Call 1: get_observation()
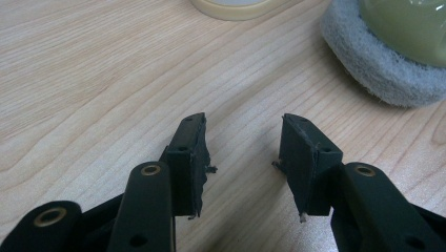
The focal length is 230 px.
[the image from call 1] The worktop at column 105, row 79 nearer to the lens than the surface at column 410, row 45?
No
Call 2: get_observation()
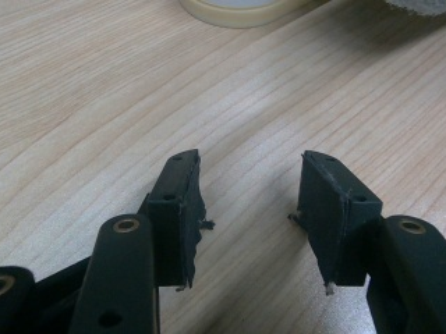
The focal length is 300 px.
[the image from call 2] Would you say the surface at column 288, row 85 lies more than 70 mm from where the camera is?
Yes
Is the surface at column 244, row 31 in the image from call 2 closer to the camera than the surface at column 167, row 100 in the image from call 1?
No
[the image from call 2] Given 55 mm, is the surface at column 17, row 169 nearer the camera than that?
No
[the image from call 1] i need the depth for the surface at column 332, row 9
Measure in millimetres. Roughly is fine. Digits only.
129
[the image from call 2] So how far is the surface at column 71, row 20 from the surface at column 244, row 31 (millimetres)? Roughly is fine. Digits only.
88
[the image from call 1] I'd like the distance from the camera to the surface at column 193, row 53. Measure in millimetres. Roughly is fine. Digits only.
139
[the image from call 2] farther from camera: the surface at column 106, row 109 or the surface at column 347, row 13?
surface at column 347, row 13
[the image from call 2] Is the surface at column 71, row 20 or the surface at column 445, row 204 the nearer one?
surface at column 445, row 204
